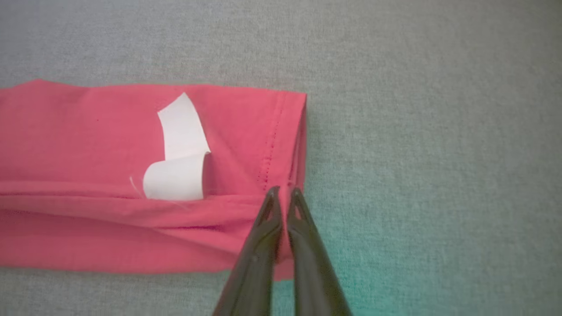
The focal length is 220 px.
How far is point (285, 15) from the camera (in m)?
0.18
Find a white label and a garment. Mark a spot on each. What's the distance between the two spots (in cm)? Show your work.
White label: at (180, 154), depth ~ 12.5 cm
Garment: at (88, 145), depth ~ 13.4 cm
Gap across the image ~ 6.4 cm
Depth gap = 13.4 - 12.5 = 0.9 cm
Total distance = sqrt(gap across the image**2 + depth gap**2) = sqrt(6.4**2 + 0.9**2) = 6.5 cm
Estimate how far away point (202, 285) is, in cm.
11.8
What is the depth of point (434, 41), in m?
0.17
